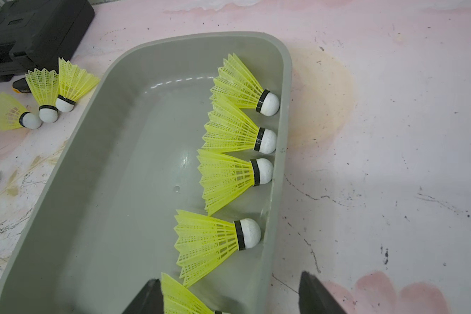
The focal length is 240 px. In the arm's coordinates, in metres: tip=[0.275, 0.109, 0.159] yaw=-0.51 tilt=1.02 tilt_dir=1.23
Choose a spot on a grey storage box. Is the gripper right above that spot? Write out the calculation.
Grey storage box: at (113, 205)
Where the gripper would land: (260, 296)
Error right in the picture ≈ -0.194 m
Error up in the picture ≈ 0.098 m
Picture right, in the arm's axes = (cos(yaw), sin(yaw)) = (cos(-0.51), sin(-0.51)) = (0.873, -0.488)
Picture up, in the arm's axes = (-sin(yaw), cos(yaw)) = (0.488, 0.873)
Move = error right × picture right + error up × picture up = -0.194 × (0.873, -0.488) + 0.098 × (0.488, 0.873) = (-0.122, 0.180) m
Goal = tip + move = (0.275, 0.109) + (-0.122, 0.180) = (0.153, 0.289) m
Distance to move = √((-0.122)² + 0.180²) = 0.217 m
Lined up (within 0.02 m)? 0.217 ≥ 0.02, so no
